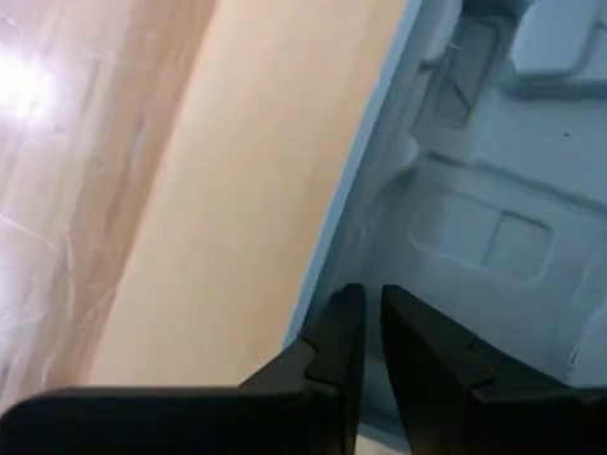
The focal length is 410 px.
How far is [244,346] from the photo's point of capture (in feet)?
0.41

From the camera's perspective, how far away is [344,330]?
7.6cm

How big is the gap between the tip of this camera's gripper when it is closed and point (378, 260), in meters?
0.01

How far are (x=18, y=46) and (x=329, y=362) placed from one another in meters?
0.14

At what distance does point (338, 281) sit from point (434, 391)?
47 millimetres

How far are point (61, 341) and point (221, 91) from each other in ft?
0.31

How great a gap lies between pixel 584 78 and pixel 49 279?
0.537 ft

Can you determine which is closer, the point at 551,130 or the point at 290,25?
the point at 551,130

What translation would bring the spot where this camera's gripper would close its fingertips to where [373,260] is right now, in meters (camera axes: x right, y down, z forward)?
(-0.002, -0.011, 0.001)

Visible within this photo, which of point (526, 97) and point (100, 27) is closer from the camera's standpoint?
point (526, 97)

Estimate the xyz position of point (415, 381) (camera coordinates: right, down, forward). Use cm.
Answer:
(2.2, 2.9, 7.6)

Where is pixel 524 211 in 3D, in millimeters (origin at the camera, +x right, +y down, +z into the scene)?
(56, -4, 99)

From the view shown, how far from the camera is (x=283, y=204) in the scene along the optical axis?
12.3 cm

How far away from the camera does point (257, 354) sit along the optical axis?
0.12 m

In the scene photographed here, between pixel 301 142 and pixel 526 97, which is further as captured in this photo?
pixel 301 142

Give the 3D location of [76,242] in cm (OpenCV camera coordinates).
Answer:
(-7.1, 0.5, 13.5)

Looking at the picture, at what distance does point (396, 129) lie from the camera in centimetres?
10.1

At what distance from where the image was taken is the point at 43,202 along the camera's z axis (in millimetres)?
137

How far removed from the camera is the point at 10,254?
140 millimetres

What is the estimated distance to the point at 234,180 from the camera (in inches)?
4.95

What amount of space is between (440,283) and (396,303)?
2.1 cm

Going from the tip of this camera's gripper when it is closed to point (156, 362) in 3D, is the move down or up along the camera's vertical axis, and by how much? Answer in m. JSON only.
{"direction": "down", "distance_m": 0.022}

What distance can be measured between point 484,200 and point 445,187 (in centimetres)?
1.0

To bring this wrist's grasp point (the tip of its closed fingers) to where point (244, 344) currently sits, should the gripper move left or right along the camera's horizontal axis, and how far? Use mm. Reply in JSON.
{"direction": "left", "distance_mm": 38}

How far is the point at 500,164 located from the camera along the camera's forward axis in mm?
100
